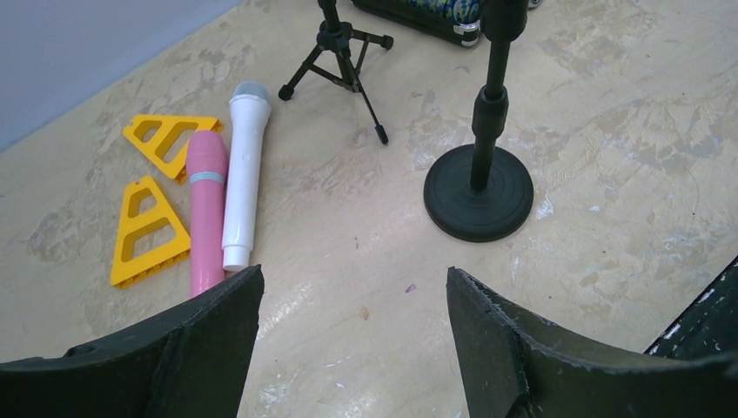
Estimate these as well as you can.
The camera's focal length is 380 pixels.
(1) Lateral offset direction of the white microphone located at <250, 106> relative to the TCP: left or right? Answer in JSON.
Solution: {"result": "left"}
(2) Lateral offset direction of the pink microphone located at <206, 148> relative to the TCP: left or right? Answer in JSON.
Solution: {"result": "left"}
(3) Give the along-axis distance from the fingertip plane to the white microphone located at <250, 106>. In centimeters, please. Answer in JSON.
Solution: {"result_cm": 30.6}
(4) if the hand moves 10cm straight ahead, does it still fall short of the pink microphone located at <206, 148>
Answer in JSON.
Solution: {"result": true}
